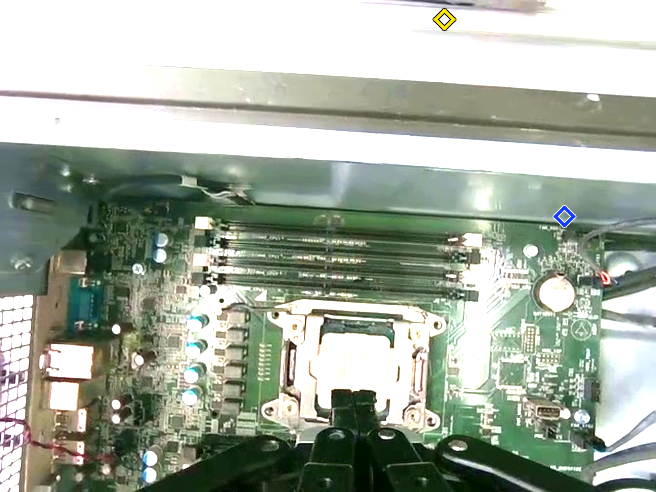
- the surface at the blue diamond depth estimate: 210 millimetres.
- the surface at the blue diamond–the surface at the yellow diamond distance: 152 millimetres.
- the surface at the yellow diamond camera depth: 265 millimetres.
